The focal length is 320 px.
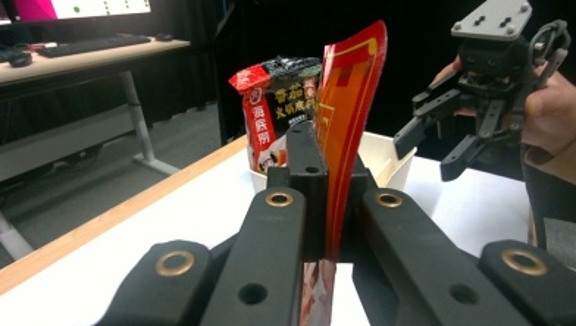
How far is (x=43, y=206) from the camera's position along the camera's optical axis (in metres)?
1.63

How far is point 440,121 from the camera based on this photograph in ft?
1.06

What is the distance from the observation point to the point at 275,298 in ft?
0.16

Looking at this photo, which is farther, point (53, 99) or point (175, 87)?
point (175, 87)

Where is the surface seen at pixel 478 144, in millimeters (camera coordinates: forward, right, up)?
(262, 159, 15)

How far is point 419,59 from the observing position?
3.499ft

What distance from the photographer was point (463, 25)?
288mm

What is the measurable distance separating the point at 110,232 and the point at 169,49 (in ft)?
3.60

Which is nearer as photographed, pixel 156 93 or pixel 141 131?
pixel 141 131

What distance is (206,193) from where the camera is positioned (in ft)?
1.77

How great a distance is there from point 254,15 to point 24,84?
93.8 cm

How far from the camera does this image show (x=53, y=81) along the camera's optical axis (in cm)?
104.3

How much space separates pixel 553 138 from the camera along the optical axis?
0.32 meters

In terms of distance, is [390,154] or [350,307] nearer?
[350,307]

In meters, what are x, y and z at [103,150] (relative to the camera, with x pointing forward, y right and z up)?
(2.163, -1.242, 0.085)

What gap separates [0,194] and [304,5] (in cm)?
184.1

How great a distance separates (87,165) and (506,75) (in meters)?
2.24

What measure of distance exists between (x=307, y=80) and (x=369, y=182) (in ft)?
1.42

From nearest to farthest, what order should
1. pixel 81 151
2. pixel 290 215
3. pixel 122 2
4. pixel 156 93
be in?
pixel 290 215, pixel 122 2, pixel 81 151, pixel 156 93

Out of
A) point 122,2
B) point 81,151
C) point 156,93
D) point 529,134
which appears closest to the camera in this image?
point 529,134

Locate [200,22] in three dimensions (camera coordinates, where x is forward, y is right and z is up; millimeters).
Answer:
(2535, -691, 1112)

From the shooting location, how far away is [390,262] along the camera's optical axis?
62 millimetres

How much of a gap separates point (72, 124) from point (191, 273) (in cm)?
190.0
